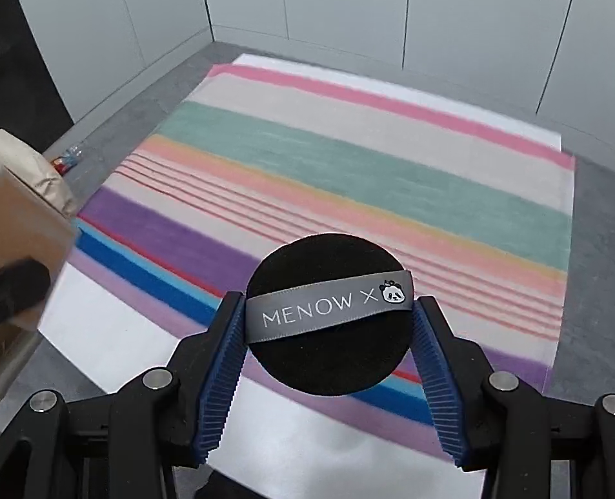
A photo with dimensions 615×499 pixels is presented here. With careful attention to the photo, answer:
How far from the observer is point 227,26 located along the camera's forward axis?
1475 millimetres

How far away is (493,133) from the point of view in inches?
18.91

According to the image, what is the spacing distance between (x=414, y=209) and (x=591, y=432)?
379mm

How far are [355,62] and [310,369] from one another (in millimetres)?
1385

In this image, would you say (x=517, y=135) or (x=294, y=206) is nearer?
(x=294, y=206)

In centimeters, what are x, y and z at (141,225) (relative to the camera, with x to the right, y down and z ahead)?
(-19.6, -2.5, 44.0)

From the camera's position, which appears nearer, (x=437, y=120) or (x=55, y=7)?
(x=437, y=120)

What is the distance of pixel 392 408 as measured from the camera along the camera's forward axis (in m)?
0.31

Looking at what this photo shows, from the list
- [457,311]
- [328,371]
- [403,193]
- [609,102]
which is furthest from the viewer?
[609,102]

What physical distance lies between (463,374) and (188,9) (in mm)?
1717

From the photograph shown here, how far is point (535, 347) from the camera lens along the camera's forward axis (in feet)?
1.06

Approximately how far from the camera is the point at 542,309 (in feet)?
1.12

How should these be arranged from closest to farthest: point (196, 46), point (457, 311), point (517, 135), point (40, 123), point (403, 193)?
1. point (457, 311)
2. point (403, 193)
3. point (517, 135)
4. point (40, 123)
5. point (196, 46)

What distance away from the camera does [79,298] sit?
39.0 cm

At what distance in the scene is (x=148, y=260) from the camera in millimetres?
412

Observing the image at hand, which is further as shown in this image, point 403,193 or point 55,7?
point 55,7

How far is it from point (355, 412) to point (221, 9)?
1.63 meters

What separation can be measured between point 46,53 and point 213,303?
1165mm

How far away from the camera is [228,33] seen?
150.9cm

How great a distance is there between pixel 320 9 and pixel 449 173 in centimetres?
104.6

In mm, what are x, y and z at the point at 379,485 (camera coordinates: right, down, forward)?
(55, 193, 278)

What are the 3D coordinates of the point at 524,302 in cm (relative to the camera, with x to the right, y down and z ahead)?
(21.3, 5.8, 35.0)

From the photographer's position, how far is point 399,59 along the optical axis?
118.4 cm
